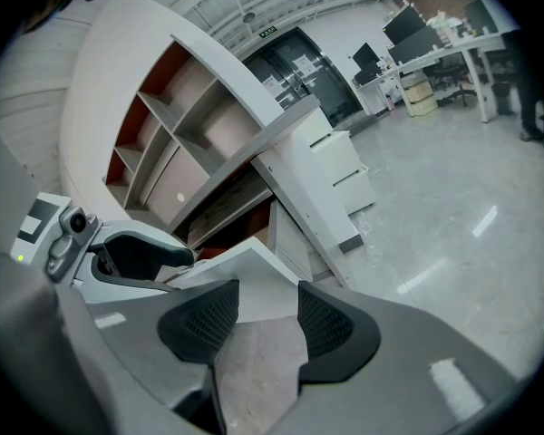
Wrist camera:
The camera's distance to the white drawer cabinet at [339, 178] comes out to 80.0 cm.
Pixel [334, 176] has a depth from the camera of 79.7 cm.
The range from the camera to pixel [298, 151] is 50.6 cm.
